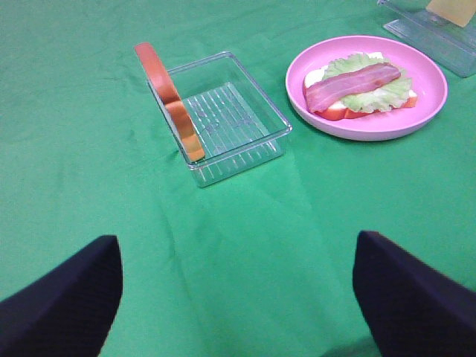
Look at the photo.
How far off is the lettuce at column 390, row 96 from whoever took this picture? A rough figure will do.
The lettuce at column 390, row 96 is at a depth of 49cm.
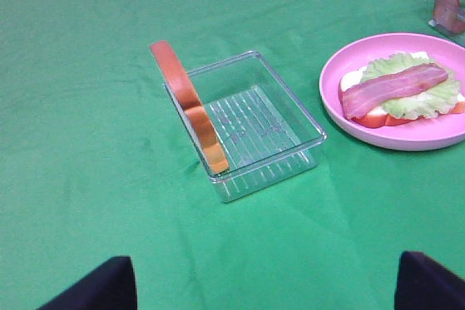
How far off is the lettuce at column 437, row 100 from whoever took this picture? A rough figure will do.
The lettuce at column 437, row 100 is at a depth of 49cm.
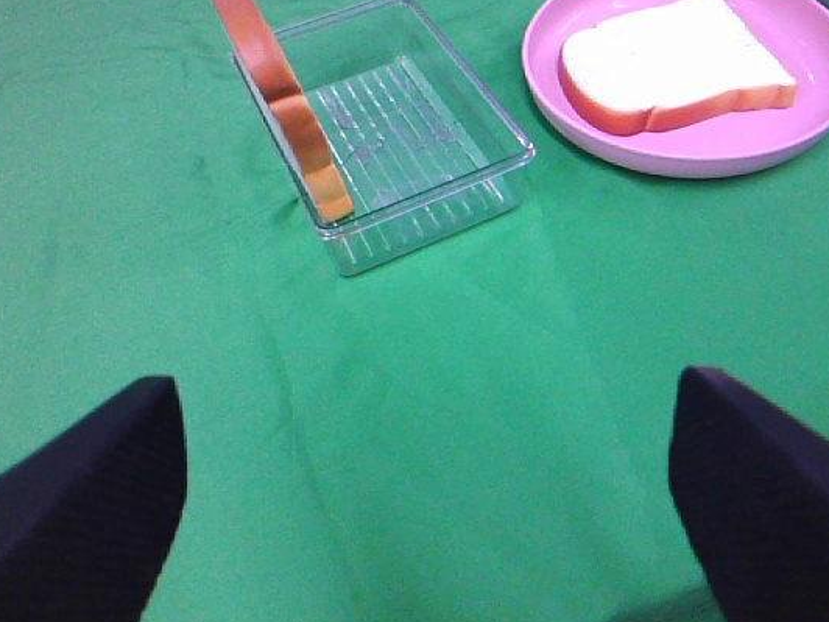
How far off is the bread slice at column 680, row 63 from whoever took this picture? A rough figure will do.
The bread slice at column 680, row 63 is at a depth of 51cm.
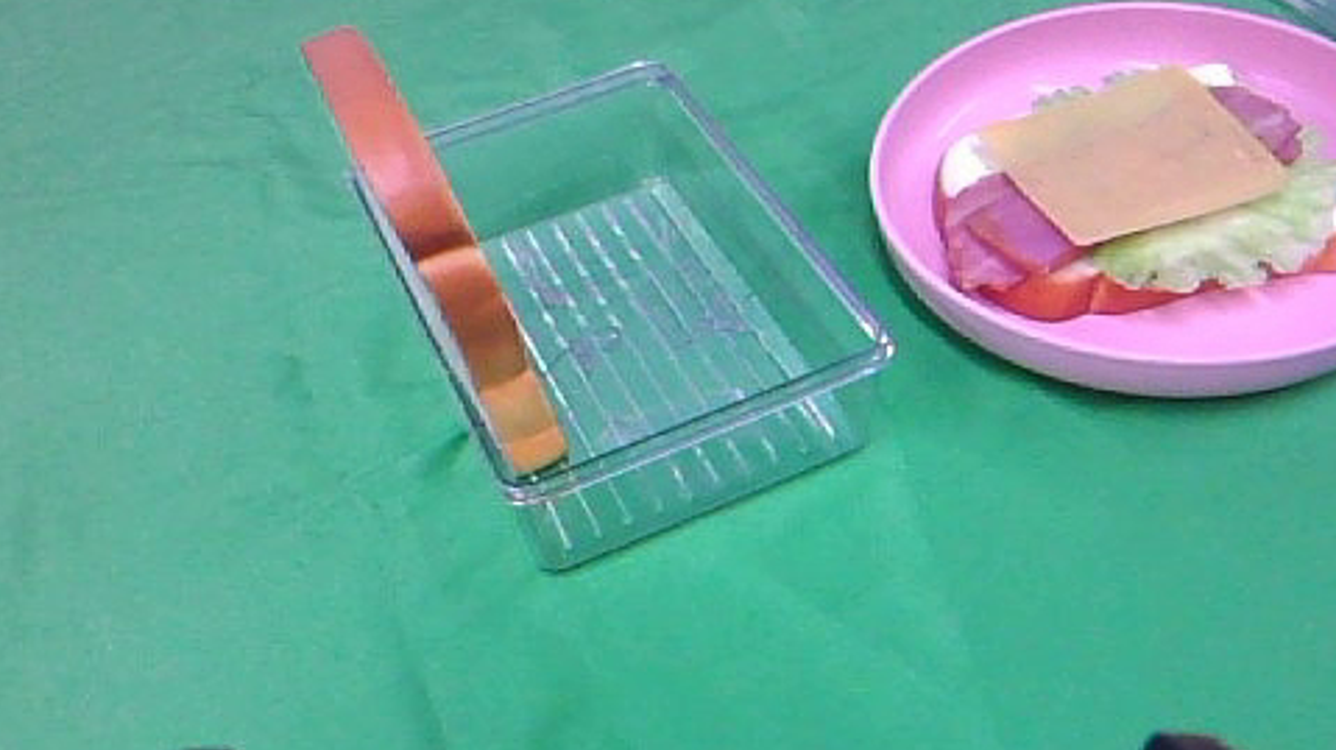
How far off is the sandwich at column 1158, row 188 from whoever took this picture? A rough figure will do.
The sandwich at column 1158, row 188 is at a depth of 49cm.
